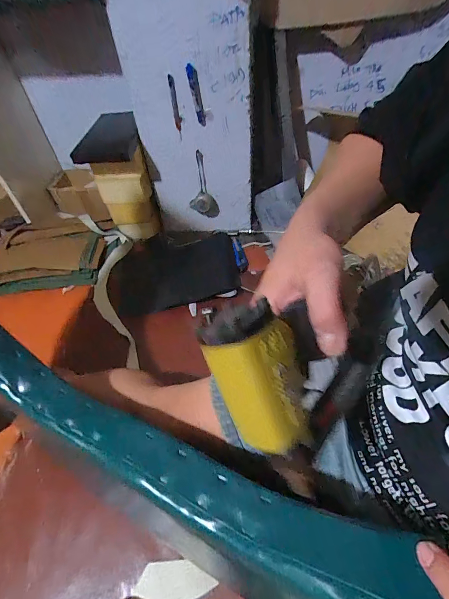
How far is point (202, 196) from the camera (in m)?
1.01
